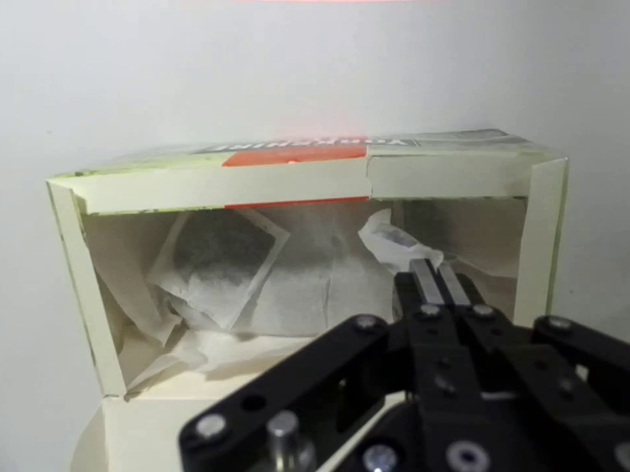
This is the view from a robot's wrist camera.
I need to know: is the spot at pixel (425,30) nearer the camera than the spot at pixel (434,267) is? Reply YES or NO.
NO
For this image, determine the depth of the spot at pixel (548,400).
3.5 in
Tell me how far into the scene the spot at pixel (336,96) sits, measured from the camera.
12.8 in
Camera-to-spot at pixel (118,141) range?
14.0 in
